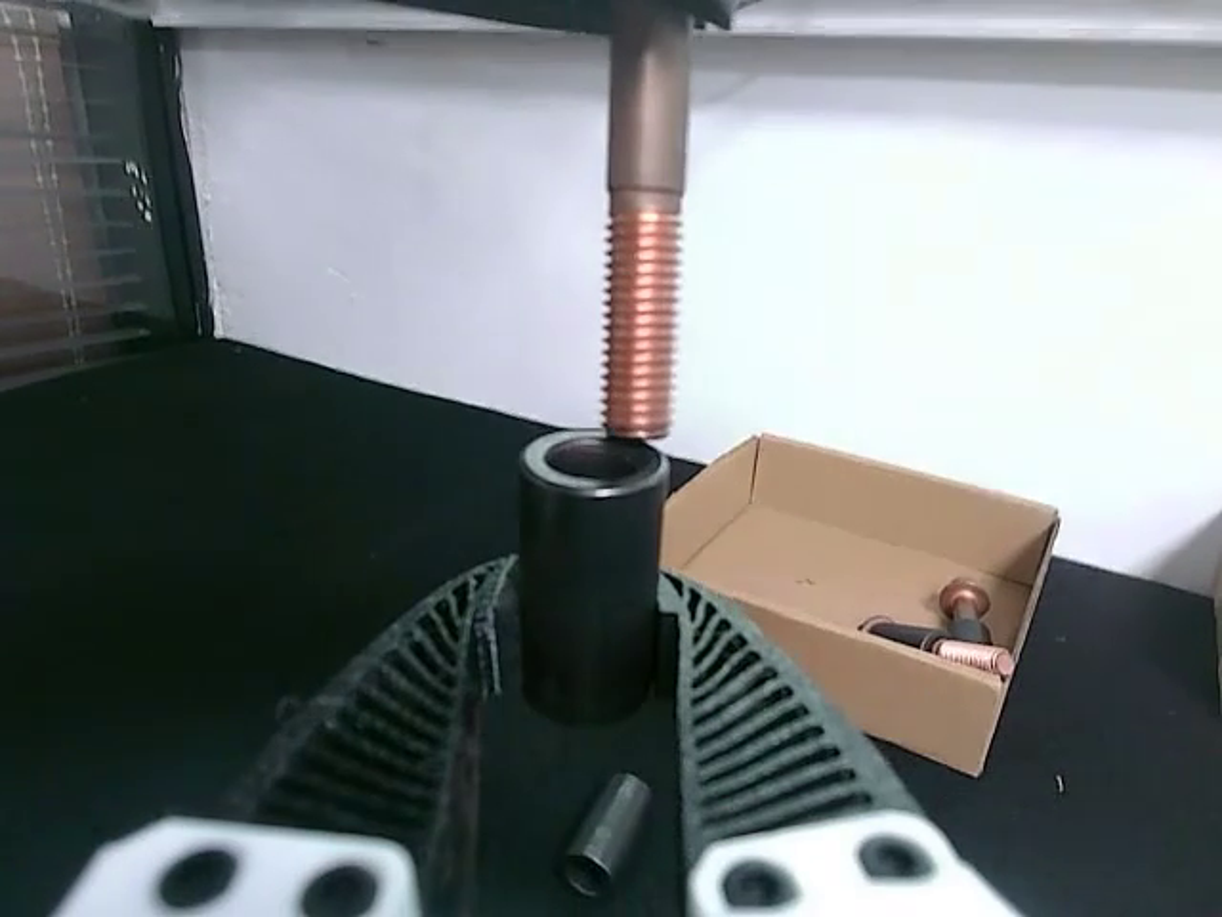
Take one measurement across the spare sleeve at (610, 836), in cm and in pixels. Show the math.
Real span ≈ 1.6 cm
Endpoints: (583, 821), (630, 847)
Span in pixels = √((630 − 583)² + (847 − 821)²) = 54 px
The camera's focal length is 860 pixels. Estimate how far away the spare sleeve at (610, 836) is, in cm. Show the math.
Distance = focal length × real span ÷ span in pixels = 860 × 1.6 ÷ 54 = 25.5 cm
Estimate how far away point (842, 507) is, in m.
0.444
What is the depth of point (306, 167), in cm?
60.3
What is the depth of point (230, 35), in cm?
59.9
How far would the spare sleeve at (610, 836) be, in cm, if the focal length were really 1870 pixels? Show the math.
Distance = focal length × real span ÷ span in pixels = 1870 × 1.6 ÷ 54 = 55.4 cm
